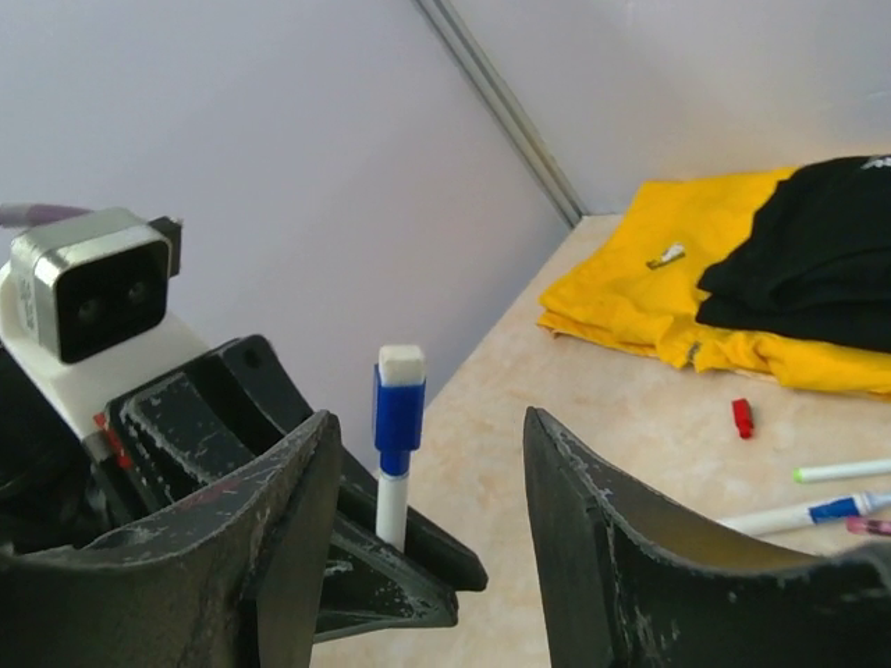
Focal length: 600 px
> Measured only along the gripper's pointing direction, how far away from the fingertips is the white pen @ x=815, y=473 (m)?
~0.116 meters
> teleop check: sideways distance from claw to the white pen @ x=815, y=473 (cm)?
right: 26.0 centimeters
